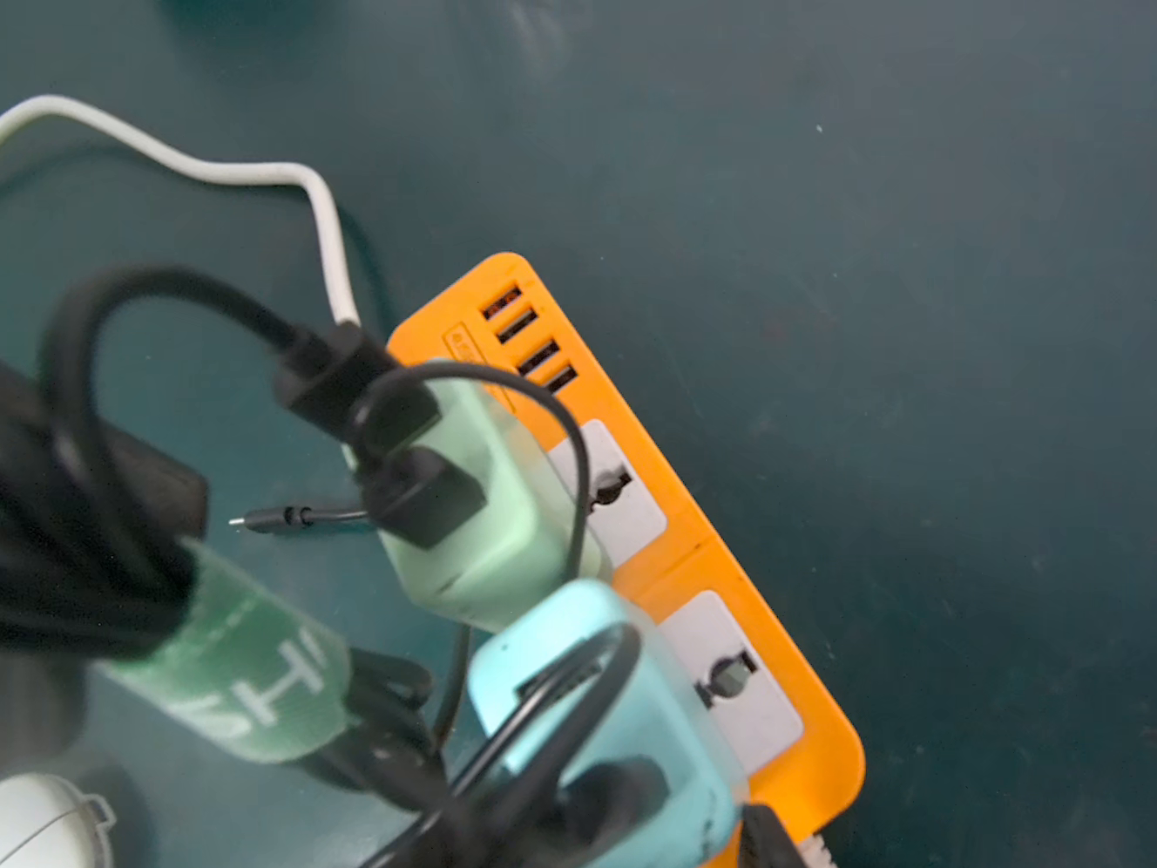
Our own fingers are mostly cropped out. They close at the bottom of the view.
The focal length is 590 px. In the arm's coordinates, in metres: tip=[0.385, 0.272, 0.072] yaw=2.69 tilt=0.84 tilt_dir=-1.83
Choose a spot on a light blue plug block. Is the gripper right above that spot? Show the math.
Light blue plug block: at (658, 725)
Going straight down, the gripper lands at: (640, 843)
Error right in the image ≈ 0.006 m
Error up in the image ≈ 0.016 m
Image right, in the arm's axes = (cos(yaw), sin(yaw)) = (cos(2.69), sin(2.69)) = (-0.900, 0.436)
Image up, in the arm's axes = (-sin(yaw), cos(yaw)) = (-0.436, -0.900)
Move = error right × image right + error up × image up = 0.006 × (-0.900, 0.436) + 0.016 × (-0.436, -0.900) = (-0.012, -0.012) m
New position = tip + move = (0.385, 0.272) + (-0.012, -0.012) = (0.373, 0.260) m
Distance to move = √((-0.012)² + (-0.012)²) = 0.017 m
Lined up (within 0.02 m)? 0.017 < 0.02, so yes
